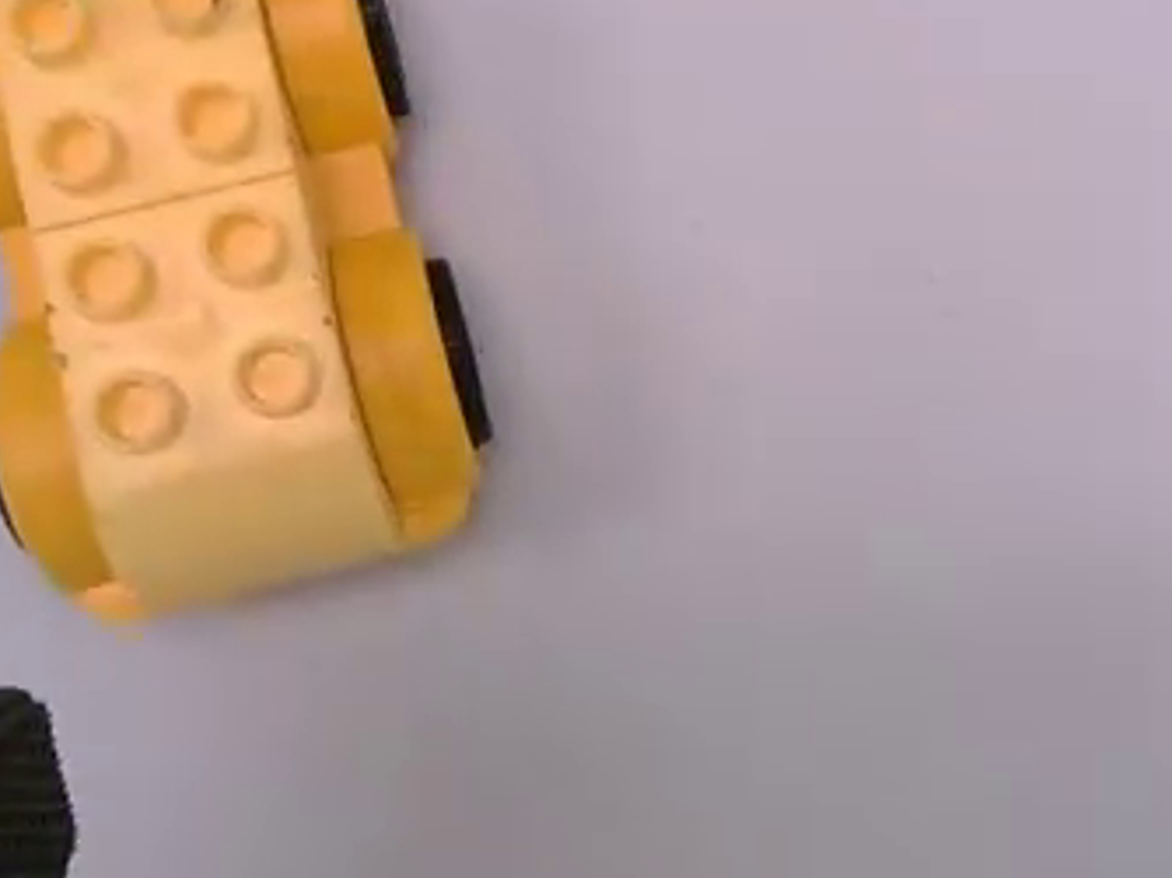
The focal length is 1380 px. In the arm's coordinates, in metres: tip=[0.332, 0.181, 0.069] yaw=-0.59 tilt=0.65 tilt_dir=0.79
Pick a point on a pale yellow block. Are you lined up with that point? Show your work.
Pale yellow block: pixel (131, 57)
Spot straight below the gripper: (618, 637)
Offset right in the image ≈ -0.061 m
Offset up in the image ≈ 0.071 m
Image right, in the arm's axes = (cos(yaw), sin(yaw)) = (cos(-0.59), sin(-0.59)) = (0.831, -0.556)
Image up, in the arm's axes = (-sin(yaw), cos(yaw)) = (0.556, 0.831)
Move = offset right · image right + offset up · image up = -0.061 · (0.831, -0.556) + 0.071 · (0.556, 0.831) = (-0.011, 0.093) m
Goal = tip + move = (0.332, 0.181) + (-0.011, 0.093) = (0.321, 0.274) m
Distance to move = √((-0.011)² + 0.093²) = 0.094 m
Lined up (within 0.02 m)? 0.094 ≥ 0.02, so no
